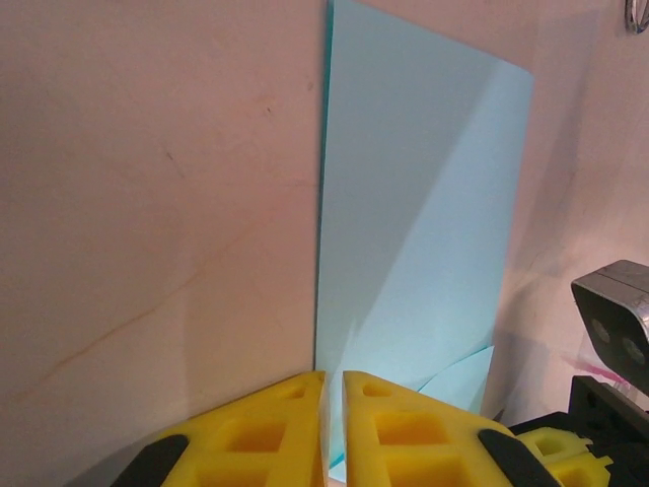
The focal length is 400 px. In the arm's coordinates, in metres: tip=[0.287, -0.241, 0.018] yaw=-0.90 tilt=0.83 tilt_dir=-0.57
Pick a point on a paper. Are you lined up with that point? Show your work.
Paper: at (427, 112)
Where the gripper would land if lowered vertically: (321, 385)
Error right in the image ≈ 0.039 m
Error up in the image ≈ 0.065 m
Image right, in the arm's axes = (cos(yaw), sin(yaw)) = (cos(-0.90), sin(-0.90)) = (0.622, -0.783)
Image up, in the arm's axes = (-sin(yaw), cos(yaw)) = (0.783, 0.622)
Move = error right · image right + error up · image up = 0.039 · (0.622, -0.783) + 0.065 · (0.783, 0.622) = (0.075, 0.010) m
Target = tip + move = (0.287, -0.241) + (0.075, 0.010) = (0.362, -0.231) m
Distance to move = √(0.075² + 0.010²) = 0.076 m
Lined up (within 0.02 m)? 0.076 ≥ 0.02, so no
